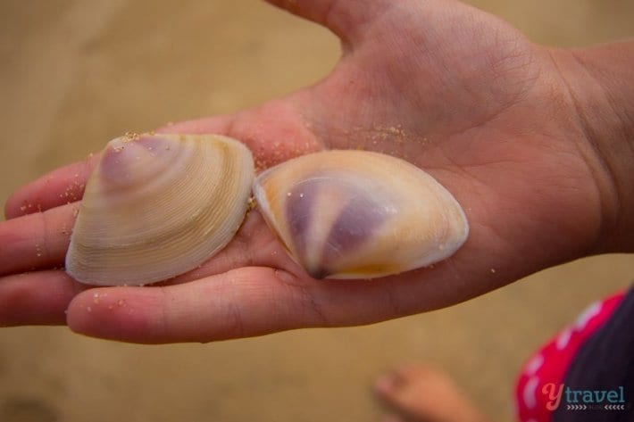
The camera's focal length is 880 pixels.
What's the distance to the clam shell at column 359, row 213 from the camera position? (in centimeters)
Roughly 20.5 cm from the viewpoint.
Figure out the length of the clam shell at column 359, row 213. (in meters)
0.051 m end to end.
